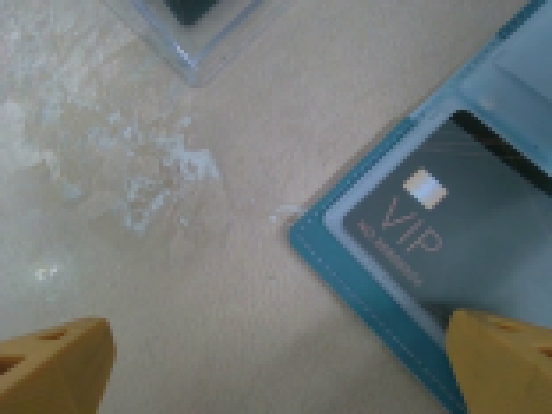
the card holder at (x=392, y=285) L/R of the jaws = right
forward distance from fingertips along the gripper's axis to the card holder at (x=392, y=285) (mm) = 13
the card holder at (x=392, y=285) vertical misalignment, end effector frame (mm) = up by 4
